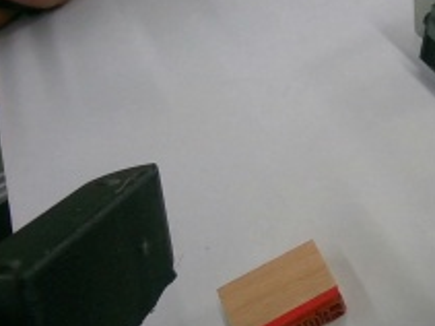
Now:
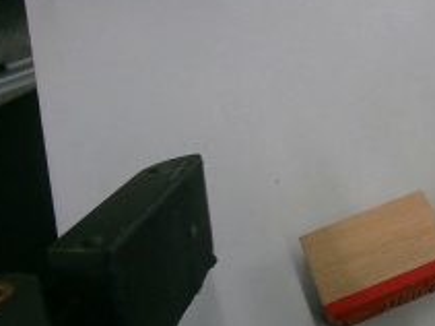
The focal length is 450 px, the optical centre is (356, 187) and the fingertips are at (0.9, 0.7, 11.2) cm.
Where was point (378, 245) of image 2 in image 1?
[277, 287]
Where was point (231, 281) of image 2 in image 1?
out of view
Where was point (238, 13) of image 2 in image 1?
[174, 113]
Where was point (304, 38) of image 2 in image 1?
[227, 128]
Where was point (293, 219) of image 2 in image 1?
[218, 276]
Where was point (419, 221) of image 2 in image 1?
[310, 264]
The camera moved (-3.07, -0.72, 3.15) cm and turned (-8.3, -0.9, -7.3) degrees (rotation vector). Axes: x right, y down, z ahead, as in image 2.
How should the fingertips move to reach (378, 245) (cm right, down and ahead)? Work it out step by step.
Match in image 1: (277, 287)
Lens distortion: small
With the camera's turn undone = (277, 287) rotated by (8.3, 0.9, 7.3) degrees = (278, 210)
Shift in x = 278 − 378 = -100 px
Pixels from centre = 278 − 356 = -78 px
Depth = (focal length × move right − pixels from centre × move ahead) ÷ shift = (450 × (-3.07) − (-78) × 3.15) ÷ (-100) = (-1381.5 − (-245.7)) ÷ (-100) = -1135.8 ÷ (-100) = 11.4 cm
Right of the camera = (x − centre x) × depth ÷ focal length = (378 − 356) × 11.4 ÷ 450 = 0.6 cm
Down from the camera = (y − centre y) × depth ÷ focal length = (245 − 187) × 11.4 ÷ 450 = 1.5 cm
Offset = (right, down, depth) − fingertips = (0.6, 1.5, 11.4) − (0.9, 0.7, 11.2) = (-0.3, 0.8, 0.2) cm
Between the fingers? yes
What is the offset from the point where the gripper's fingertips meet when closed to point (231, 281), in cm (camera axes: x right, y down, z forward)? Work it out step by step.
Match in image 1: out of view, so can't triangulate
Depth by eye ≈ 13.0 cm
Right of the camera = (x − centre x) × depth ÷ focal length = (231 − 356) × 13.0 ÷ 450 = -3.6 cm
Down from the camera = (y − centre y) × depth ÷ focal length = (281 − 187) × 13.0 ÷ 450 = 2.7 cm
Offset = (right, down, depth) − fingertips = (-3.6, 2.7, 13.0) − (0.9, 0.7, 11.2) = (-4.5, 2.0, 1.8) cm
Between the fingers? no
